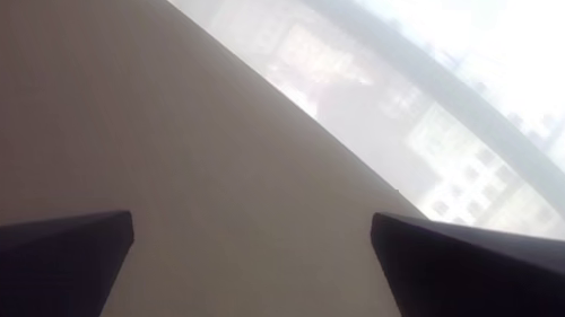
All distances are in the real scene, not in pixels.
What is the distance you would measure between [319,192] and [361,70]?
13.31 inches

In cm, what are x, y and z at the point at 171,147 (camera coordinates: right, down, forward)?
(-9.9, -0.9, 33.6)

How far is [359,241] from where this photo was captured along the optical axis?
38.6 centimetres

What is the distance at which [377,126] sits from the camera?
681mm

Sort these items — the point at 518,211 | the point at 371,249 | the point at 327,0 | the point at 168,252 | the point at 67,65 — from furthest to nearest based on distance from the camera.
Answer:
the point at 327,0 → the point at 518,211 → the point at 371,249 → the point at 67,65 → the point at 168,252

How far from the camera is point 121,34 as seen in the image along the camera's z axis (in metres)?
0.459

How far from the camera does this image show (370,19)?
65.8cm

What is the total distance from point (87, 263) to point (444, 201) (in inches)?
25.88

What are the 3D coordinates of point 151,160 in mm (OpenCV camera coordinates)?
(-106, 3, 305)

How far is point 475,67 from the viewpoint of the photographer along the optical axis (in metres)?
0.589

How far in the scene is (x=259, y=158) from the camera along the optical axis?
0.409 metres

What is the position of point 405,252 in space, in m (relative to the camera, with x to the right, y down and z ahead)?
(0.031, 0.024, 0.093)

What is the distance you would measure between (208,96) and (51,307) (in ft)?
1.352

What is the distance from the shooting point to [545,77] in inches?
21.07

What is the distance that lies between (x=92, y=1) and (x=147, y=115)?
27.9 centimetres

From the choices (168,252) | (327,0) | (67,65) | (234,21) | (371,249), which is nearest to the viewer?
(168,252)

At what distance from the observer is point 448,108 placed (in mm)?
621

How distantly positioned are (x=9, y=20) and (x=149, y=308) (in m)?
0.344

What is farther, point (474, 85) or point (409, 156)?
point (409, 156)

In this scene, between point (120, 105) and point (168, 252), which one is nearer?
point (168, 252)

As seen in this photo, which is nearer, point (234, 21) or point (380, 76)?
point (380, 76)

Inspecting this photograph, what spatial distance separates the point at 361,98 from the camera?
0.687m

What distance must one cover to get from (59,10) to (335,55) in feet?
1.572
